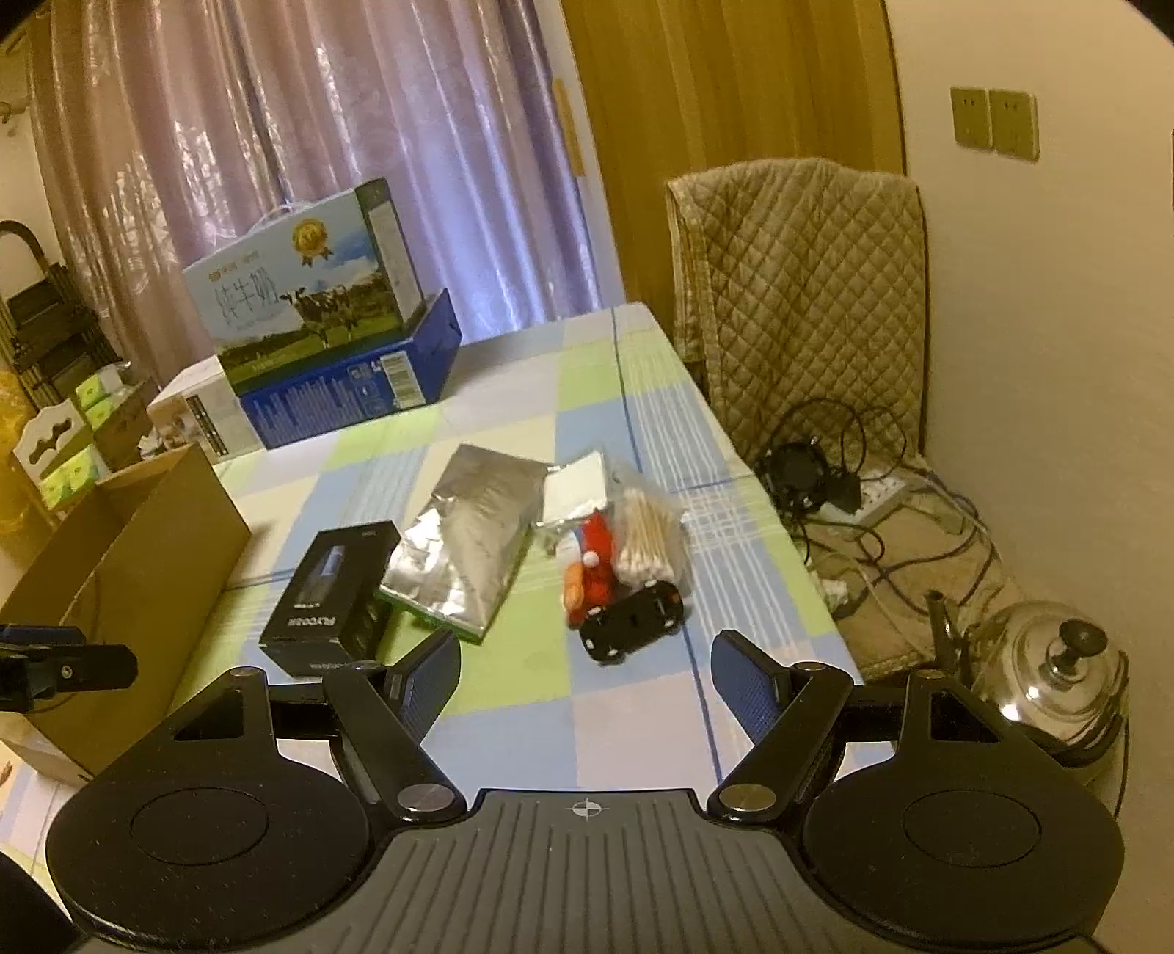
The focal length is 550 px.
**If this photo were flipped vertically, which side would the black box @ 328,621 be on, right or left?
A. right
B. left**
B

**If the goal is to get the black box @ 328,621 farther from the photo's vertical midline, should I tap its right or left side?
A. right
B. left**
A

